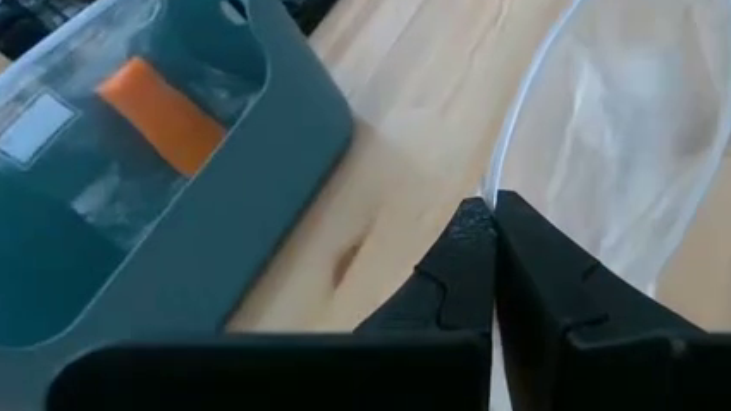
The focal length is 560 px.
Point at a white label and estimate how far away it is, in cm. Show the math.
Position in the image: (47, 116)
Opposite edges: (6, 155), (60, 102)
Apparent span = √((60 - 6)² + (155 - 102)²) = 76 px
Actual span ≈ 4.7 cm
Distance = focal length × actual span / apparent span = 560 × 4.7 / 76 = 34.6 cm
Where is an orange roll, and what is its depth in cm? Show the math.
Position in the image: (181, 131)
Opposite edges: (142, 135), (179, 94)
Apparent span = √((179 - 142)² + (135 - 94)²) = 55 px
Actual span ≈ 3.8 cm
Distance = focal length × actual span / apparent span = 560 × 3.8 / 55 = 38.7 cm
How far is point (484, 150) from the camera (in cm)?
29.6
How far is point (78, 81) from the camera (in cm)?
37.3
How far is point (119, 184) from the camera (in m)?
0.40
